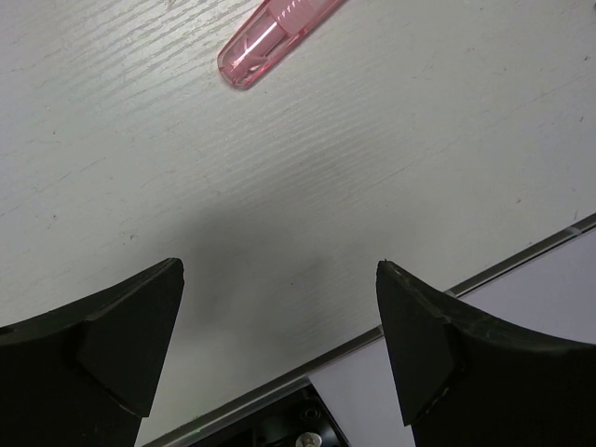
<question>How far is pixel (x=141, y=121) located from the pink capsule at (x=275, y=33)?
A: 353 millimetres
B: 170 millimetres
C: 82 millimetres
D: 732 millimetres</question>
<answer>C: 82 millimetres</answer>
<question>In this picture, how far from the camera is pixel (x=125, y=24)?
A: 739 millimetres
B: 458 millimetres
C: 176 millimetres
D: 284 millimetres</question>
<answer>C: 176 millimetres</answer>
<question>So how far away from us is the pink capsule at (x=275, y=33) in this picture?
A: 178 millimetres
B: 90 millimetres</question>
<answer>A: 178 millimetres</answer>
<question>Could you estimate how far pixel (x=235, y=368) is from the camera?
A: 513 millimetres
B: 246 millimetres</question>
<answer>B: 246 millimetres</answer>
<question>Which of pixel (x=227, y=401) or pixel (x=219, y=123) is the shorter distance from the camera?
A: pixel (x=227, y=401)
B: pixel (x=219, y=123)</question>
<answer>B: pixel (x=219, y=123)</answer>
